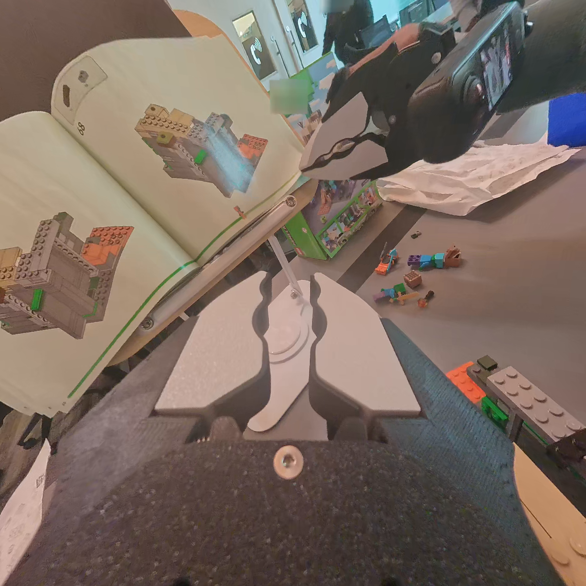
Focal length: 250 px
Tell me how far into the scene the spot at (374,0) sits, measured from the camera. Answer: Its depth is about 169 inches.
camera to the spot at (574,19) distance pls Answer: Around 6 inches.
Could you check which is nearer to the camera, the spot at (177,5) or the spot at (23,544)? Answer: The spot at (23,544) is the nearer one.
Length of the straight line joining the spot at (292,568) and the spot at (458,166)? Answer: They're about 20 inches apart.
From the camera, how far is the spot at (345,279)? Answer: I'd estimate 16 inches.
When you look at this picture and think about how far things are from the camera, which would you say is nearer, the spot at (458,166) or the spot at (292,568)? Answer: The spot at (292,568) is nearer the lens.
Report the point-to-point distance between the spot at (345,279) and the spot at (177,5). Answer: I'd say 199 inches.
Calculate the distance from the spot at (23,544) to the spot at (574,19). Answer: Just about 25 inches.
